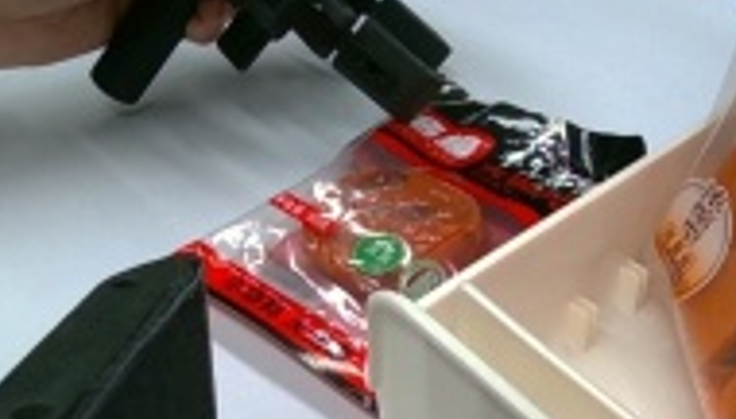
What's the distance from my viewpoint to the point at (184, 351)? I need it in m. Number only.
0.089
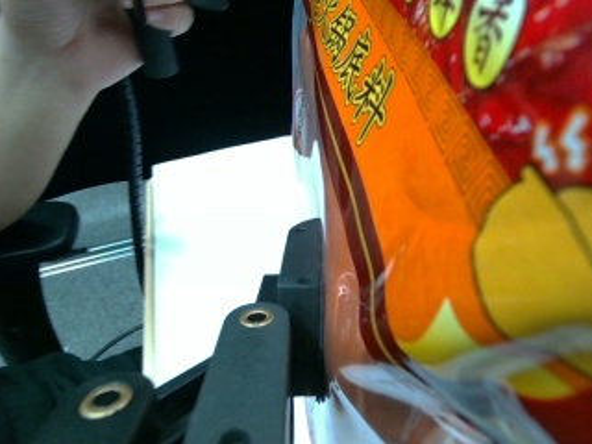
What's the distance from my viewpoint to the point at (172, 361)? I need it in m. Number only.
0.330
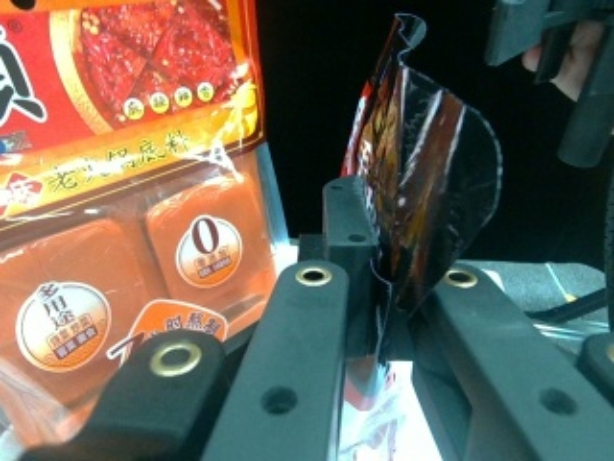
What's the distance from my viewpoint to the point at (252, 277)? I need it in m. Number only.
0.234
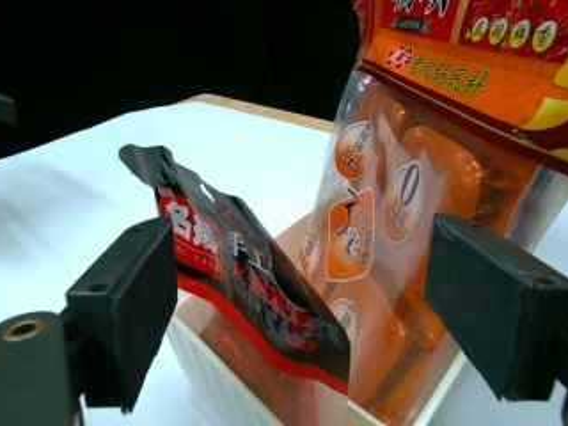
What's the distance from my viewpoint to the point at (318, 267)? I need it in m. Number only.
0.247
